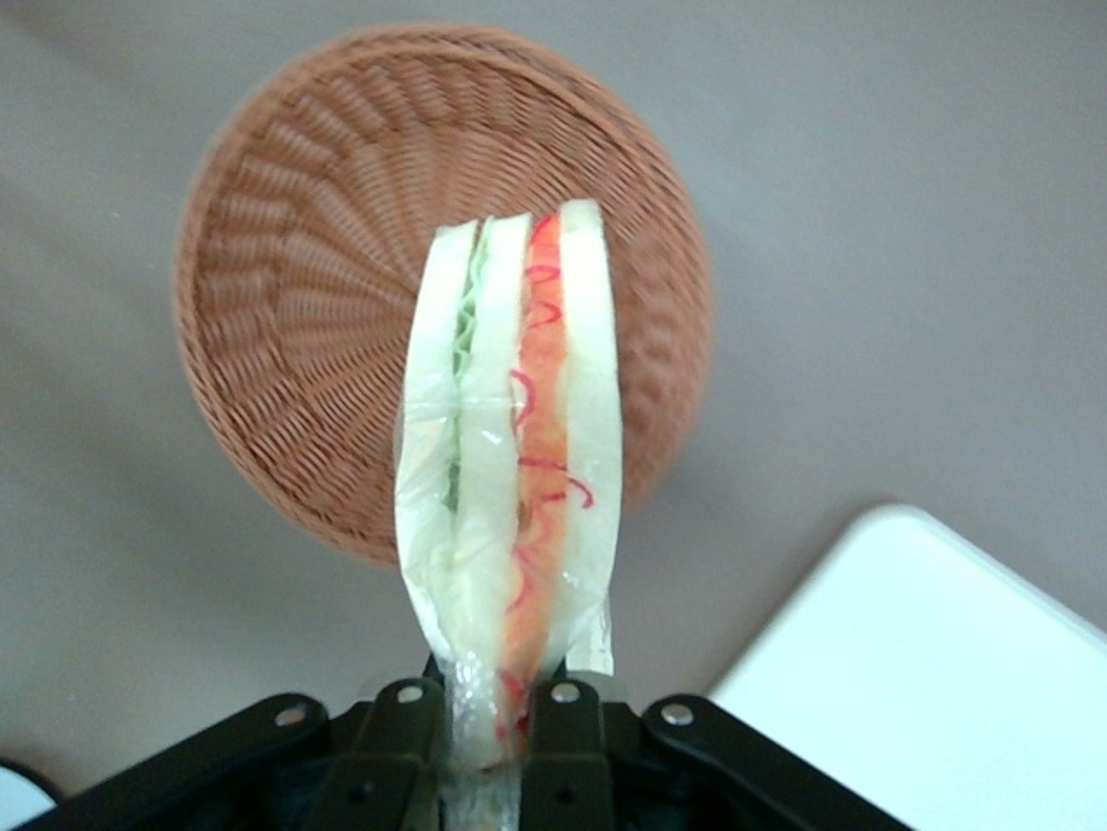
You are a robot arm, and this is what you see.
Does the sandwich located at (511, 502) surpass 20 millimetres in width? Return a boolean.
True
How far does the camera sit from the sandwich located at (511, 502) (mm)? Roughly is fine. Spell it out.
One hundred forty-five millimetres.
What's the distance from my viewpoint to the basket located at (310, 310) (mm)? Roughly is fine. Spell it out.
Four hundred five millimetres.
